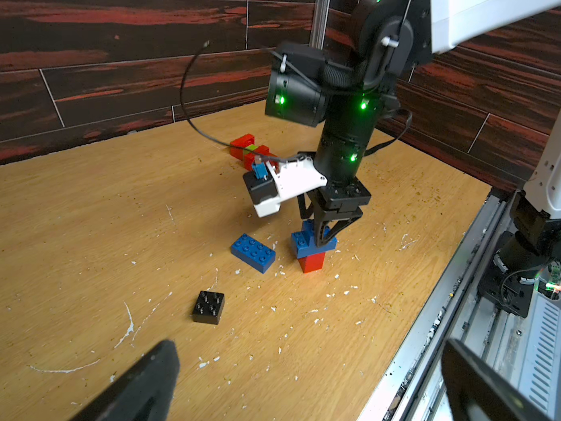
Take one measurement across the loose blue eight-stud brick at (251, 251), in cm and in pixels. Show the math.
True size ≈ 6.6 cm
Edge pixels: (236, 241), (271, 264)
Size in the image = √((271 − 236)² + (264 − 241)²) = 42 px
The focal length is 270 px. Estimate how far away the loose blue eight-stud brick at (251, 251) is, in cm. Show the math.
Depth = focal length × true size ÷ size in the image = 270 × 6.6 ÷ 42 = 42.4 cm
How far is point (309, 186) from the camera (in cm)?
32.0
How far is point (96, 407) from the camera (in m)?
0.064
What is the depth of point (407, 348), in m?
0.362
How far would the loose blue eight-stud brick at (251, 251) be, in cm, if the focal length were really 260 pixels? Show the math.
Depth = focal length × true size ÷ size in the image = 260 × 6.6 ÷ 42 = 40.9 cm
